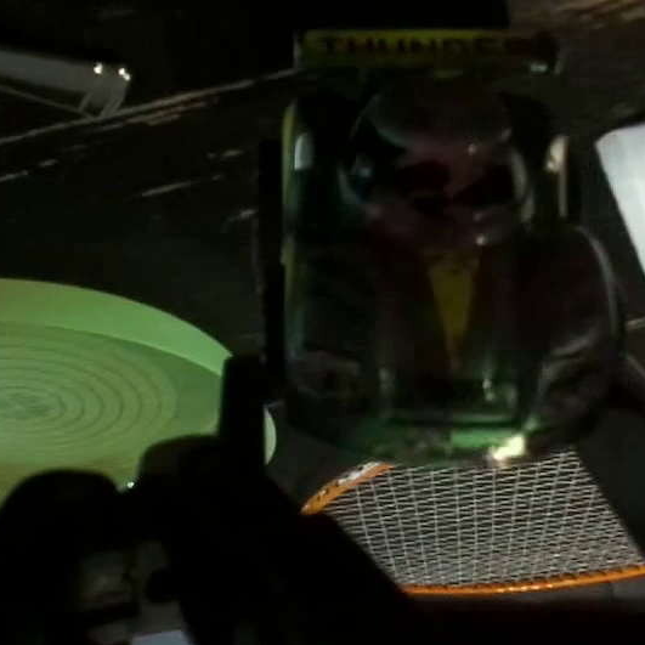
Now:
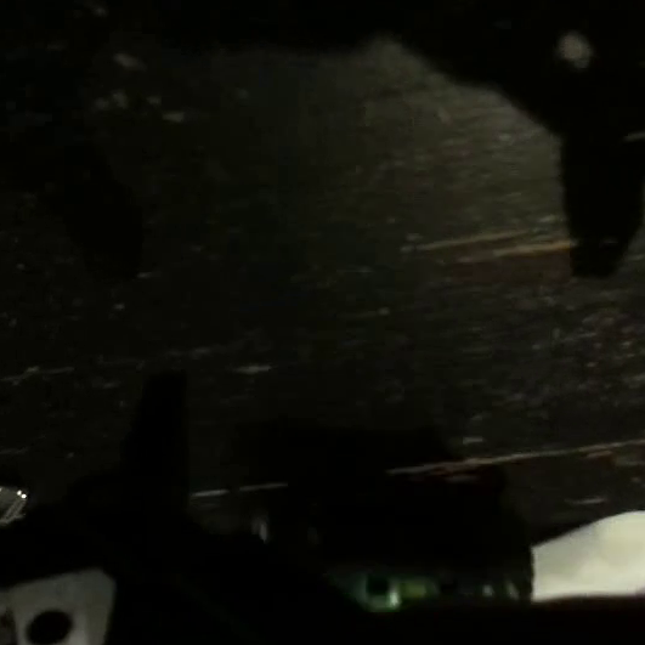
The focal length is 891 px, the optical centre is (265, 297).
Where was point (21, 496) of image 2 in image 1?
[123, 78]
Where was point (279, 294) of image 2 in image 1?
out of view
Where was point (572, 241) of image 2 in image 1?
out of view
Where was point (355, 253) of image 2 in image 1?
out of view
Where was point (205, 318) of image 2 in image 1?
out of view
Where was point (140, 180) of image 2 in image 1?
out of view
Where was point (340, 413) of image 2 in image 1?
out of view
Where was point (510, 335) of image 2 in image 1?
out of view
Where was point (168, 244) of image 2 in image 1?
out of view
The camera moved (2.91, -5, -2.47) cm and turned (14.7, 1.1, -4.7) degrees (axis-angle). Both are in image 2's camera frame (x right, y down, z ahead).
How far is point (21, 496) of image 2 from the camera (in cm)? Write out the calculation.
Match in image 1: (123, 78)
Lens distortion: small
Without the rotation = (123, 78) rotated by (-14.7, -1.1, 4.7) degrees = (119, 299)
Disparity in y = 299 - 496 = -197 px
Pixels from centre = 299 - 297 = 2 px
Depth = (focal length × move down - pixels from centre × move ahead) / disparity = (891 × (-5) - 2 × (-2.47)) / (-197) = (-4455 - (-4.94)) / (-197) = -4450.06 / (-197) = 22.6 cm
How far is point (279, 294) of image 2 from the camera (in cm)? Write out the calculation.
Match in image 1: out of view, so can't triangulate
Depth ≈ 18.0 cm
